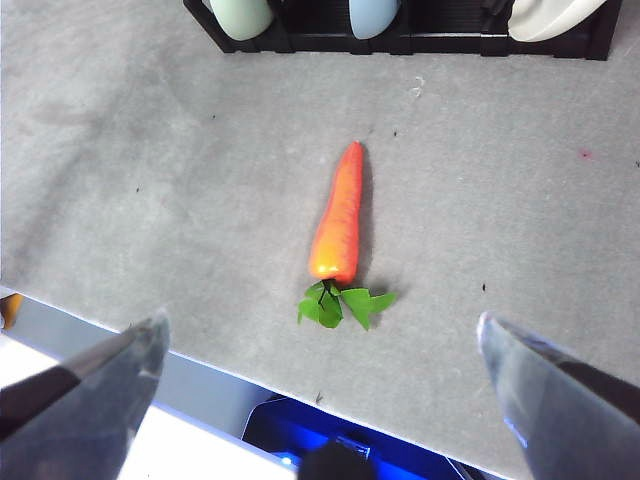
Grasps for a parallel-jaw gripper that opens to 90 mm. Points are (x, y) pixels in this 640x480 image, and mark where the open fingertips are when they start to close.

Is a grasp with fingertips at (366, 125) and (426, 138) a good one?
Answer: No

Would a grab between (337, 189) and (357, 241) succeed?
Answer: No

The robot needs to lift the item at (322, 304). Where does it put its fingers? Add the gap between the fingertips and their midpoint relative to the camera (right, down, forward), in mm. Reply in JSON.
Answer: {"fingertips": [[308, 233], [382, 247]], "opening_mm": 72, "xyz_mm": [15, 1, 403]}

